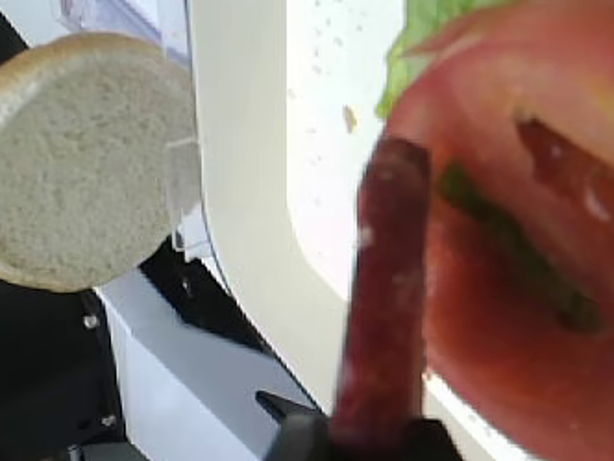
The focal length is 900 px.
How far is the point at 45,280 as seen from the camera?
11.55 inches

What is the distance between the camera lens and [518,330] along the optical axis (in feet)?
0.501

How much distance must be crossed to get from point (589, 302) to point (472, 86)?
0.138 feet

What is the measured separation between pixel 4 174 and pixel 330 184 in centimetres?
9.3

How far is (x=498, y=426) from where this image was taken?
0.535ft

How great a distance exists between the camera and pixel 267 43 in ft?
0.794

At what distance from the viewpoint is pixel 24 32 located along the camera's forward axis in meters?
0.516

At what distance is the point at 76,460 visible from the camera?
0.527m

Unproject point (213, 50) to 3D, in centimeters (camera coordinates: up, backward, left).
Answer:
(4.7, -23.9, 2.4)

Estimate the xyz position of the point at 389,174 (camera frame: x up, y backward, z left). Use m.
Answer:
(0.007, -0.116, -0.011)

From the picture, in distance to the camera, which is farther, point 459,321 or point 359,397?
point 459,321

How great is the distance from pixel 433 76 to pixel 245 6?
114 mm

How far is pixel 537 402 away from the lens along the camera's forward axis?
15.2cm

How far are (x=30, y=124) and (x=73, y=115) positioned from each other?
1.3 centimetres

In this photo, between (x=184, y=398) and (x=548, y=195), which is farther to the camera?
(x=184, y=398)

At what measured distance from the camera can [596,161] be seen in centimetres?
11.5

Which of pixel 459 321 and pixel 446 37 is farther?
pixel 459 321

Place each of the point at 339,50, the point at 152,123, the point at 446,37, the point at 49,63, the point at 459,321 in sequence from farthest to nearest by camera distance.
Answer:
1. the point at 152,123
2. the point at 49,63
3. the point at 339,50
4. the point at 459,321
5. the point at 446,37

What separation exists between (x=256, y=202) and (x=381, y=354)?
166mm

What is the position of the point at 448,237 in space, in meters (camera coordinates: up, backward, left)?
(-0.001, -0.158, -0.025)

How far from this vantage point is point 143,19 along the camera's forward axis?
34.3 centimetres

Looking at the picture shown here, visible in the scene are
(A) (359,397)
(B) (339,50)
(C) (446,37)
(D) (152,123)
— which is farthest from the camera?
(D) (152,123)
